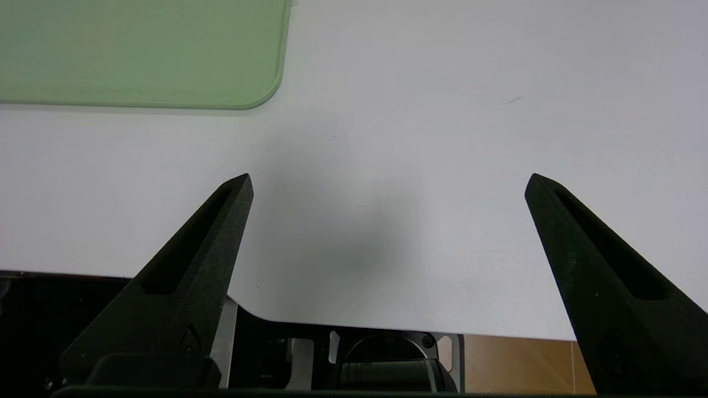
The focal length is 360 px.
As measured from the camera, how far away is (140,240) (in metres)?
0.286

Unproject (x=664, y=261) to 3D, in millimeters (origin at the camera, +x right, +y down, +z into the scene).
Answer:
(228, 45, 264)

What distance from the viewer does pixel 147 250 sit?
0.284m

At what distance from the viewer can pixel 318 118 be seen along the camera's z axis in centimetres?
30.0

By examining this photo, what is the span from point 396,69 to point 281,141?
0.377 feet

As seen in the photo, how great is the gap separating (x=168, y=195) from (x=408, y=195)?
195mm

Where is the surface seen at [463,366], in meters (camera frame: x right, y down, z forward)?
(0.076, 0.117, 0.254)

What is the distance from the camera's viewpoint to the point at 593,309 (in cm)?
8.3

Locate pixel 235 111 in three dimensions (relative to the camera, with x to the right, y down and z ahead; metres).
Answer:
(-0.102, -0.076, 0.304)

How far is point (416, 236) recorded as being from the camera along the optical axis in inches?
10.88

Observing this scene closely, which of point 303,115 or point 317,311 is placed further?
point 303,115

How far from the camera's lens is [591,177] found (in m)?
0.279

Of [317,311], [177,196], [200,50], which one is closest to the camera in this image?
[317,311]

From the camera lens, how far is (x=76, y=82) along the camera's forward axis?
12.39 inches

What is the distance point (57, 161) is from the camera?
0.992 ft

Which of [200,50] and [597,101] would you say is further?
[200,50]

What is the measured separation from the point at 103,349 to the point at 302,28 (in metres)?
0.312

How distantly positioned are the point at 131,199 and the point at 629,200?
1.297 ft

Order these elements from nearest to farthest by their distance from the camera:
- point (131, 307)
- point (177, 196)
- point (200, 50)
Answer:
point (131, 307)
point (177, 196)
point (200, 50)

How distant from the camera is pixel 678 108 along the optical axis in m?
0.288

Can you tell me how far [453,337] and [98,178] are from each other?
0.312m

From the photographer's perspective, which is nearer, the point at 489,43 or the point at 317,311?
the point at 317,311

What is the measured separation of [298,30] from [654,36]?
304mm
